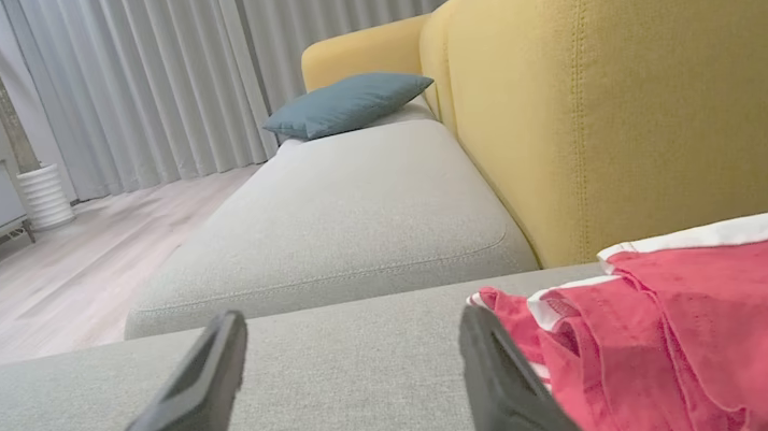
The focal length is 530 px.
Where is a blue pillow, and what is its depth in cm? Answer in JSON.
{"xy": [367, 97], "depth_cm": 171.3}
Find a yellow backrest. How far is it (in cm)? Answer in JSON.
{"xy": [663, 48], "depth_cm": 47.0}
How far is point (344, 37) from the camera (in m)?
2.819
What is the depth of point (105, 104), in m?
3.824
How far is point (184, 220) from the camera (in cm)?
269.8
